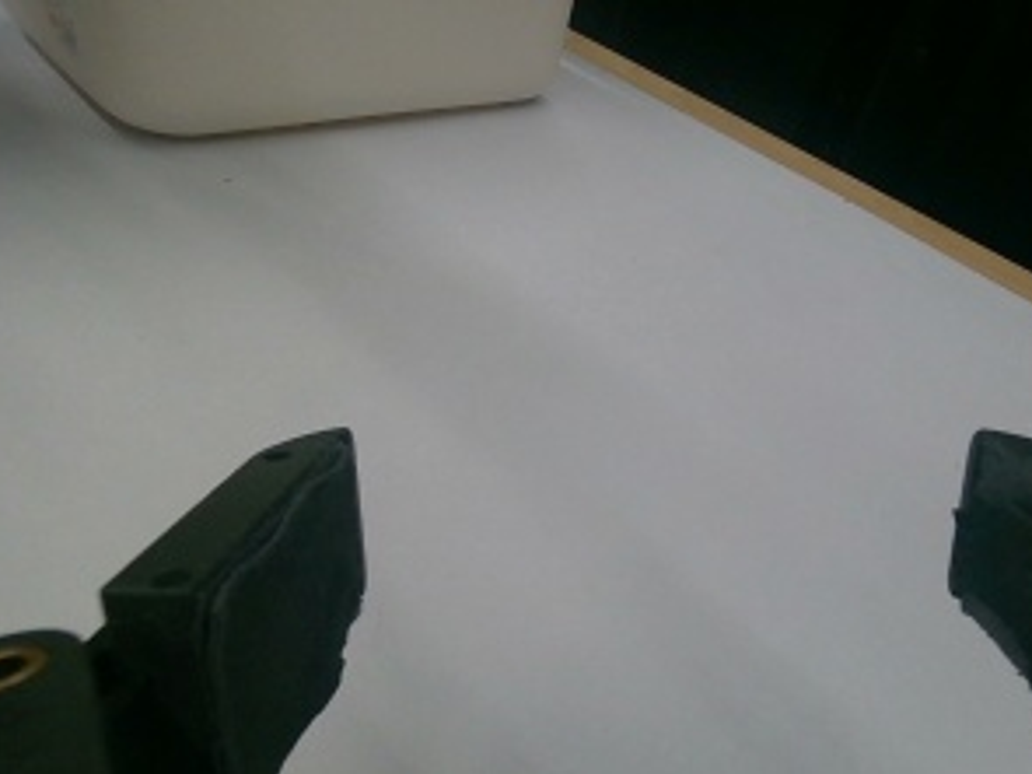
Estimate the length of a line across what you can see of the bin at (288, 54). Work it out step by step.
True span ≈ 23.9 cm
Opposite edges: (54, 68), (557, 68)
Apparent span = 557 - 54 = 503 px
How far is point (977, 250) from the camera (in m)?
0.471
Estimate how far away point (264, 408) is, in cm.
21.4
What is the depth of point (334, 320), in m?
0.251
